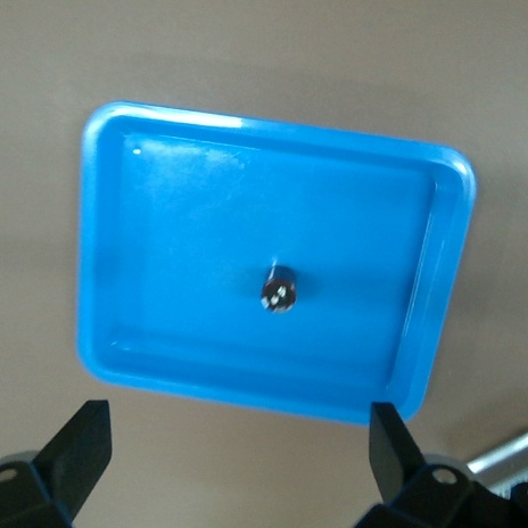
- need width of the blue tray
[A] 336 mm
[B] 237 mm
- A
